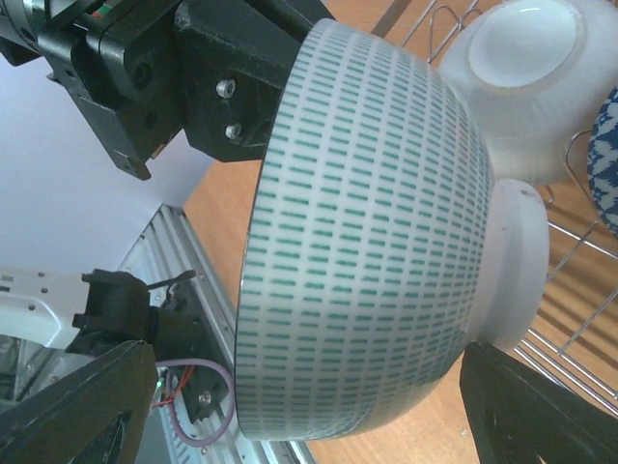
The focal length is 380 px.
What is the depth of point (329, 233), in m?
0.06
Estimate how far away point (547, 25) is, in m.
0.20
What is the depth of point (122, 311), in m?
0.39
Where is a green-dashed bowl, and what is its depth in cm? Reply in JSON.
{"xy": [361, 270], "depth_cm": 6.5}
